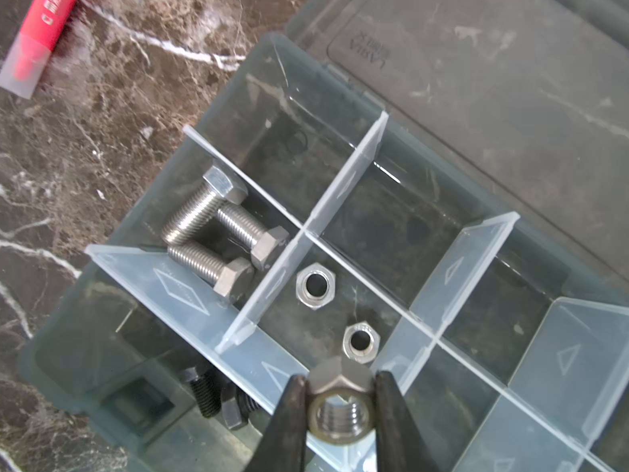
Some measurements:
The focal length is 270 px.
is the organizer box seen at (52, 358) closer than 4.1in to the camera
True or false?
false
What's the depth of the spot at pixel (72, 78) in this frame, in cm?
20.9cm
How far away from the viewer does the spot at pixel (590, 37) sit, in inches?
6.6in
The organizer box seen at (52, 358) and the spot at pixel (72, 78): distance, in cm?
17.6cm
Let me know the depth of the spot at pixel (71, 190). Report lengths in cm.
20.2cm
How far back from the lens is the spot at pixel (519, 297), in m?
0.157m
